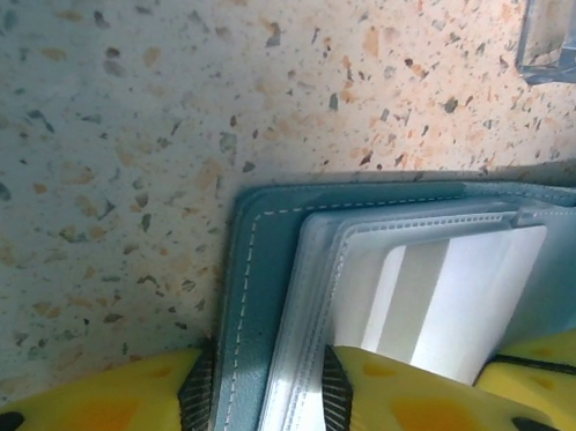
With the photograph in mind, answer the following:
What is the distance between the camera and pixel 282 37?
0.225 ft

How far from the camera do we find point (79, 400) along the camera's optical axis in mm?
66

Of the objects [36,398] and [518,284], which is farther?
[518,284]

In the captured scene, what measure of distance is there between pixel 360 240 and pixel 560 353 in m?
0.090

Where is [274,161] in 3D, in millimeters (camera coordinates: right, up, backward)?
(-2, 10, -78)

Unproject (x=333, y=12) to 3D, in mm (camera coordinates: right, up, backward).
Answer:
(7, 32, -71)

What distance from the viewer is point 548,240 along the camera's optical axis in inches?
4.87

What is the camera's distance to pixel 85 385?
2.73 inches

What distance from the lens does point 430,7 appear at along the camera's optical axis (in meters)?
0.081

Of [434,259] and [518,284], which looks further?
[518,284]

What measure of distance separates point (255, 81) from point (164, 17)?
1.7 centimetres

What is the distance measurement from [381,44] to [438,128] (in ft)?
0.087

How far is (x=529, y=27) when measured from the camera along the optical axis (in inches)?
3.83

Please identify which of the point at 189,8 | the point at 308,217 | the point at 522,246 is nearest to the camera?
the point at 189,8

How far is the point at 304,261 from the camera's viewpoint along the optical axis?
84 mm

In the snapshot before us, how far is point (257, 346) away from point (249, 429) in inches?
0.92

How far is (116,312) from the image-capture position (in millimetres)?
75

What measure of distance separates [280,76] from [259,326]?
4.7 cm

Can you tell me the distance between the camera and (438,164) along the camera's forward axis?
10.3cm

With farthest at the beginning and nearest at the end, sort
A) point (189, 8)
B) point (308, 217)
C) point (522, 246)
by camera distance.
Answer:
point (522, 246), point (308, 217), point (189, 8)

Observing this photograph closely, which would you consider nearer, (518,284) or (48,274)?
(48,274)

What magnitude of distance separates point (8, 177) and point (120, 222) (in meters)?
0.017

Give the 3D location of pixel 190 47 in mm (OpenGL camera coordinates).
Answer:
(-14, 24, -62)
